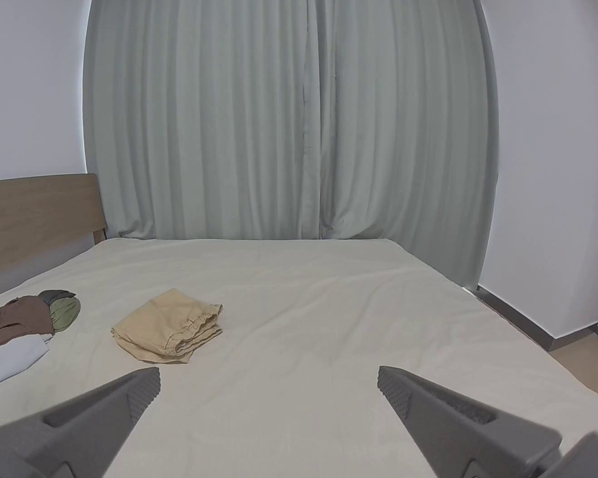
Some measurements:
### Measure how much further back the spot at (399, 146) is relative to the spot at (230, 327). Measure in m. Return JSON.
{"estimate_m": 0.80}

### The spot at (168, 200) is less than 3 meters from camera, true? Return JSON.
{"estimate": true}

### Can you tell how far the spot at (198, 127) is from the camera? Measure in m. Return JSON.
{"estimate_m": 1.28}

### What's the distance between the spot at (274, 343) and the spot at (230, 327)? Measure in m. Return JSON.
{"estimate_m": 0.14}

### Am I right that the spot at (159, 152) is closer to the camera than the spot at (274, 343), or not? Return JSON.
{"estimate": false}

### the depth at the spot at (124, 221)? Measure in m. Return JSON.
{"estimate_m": 1.32}

